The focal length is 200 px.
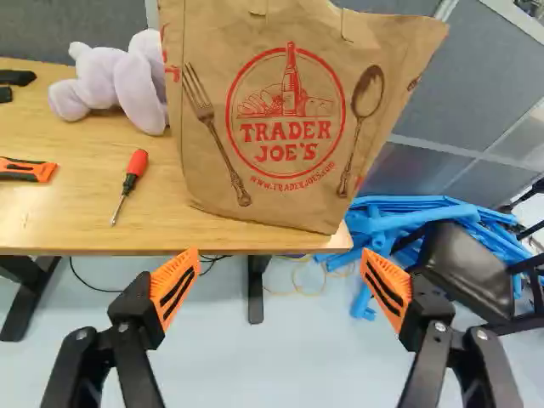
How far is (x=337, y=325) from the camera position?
3.338ft

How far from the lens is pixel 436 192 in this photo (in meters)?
1.471

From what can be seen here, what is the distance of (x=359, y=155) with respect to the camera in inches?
13.17

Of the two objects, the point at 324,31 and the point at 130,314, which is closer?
the point at 130,314

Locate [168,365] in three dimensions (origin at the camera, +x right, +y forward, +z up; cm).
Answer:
(-42.2, 75.5, -57.7)

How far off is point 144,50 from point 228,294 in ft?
3.026

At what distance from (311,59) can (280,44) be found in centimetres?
4.5

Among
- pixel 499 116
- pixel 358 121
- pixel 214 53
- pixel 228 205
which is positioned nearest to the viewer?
pixel 214 53

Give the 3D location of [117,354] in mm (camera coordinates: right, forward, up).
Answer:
(-76, 92, -66)

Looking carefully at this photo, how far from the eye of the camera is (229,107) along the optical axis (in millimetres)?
289

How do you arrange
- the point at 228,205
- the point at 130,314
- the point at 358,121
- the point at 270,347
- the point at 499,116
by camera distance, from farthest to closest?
the point at 499,116 → the point at 270,347 → the point at 228,205 → the point at 358,121 → the point at 130,314

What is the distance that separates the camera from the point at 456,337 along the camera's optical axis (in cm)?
10.3

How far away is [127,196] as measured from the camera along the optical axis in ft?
1.182

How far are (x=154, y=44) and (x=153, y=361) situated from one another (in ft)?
3.252

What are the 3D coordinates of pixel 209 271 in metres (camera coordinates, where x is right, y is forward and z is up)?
(-0.355, 1.018, -0.296)

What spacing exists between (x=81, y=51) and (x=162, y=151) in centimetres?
27.7

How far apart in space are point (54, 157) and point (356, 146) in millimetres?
553

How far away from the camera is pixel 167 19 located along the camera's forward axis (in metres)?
0.235

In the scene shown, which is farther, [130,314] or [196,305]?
[196,305]

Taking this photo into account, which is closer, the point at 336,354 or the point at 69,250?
the point at 69,250

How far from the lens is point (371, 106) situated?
30.0cm

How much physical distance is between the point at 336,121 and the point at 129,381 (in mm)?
351

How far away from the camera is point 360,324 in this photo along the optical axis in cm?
105.2
